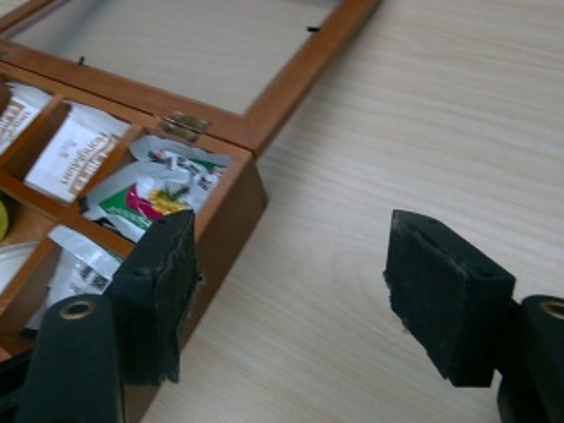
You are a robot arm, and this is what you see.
how much behind point (55, 226) is point (296, 192)
Answer in centimetres. Leave out the unit.
5.2
What's the range from the camera to point (325, 80) (centimetres)? Leave out the unit.
26.2
ok so point (369, 120) and point (235, 325), which one is further away from the camera in this shot
point (369, 120)
Tell me whether point (383, 242) is closer to the camera than point (233, 73). Reply YES or NO.
YES
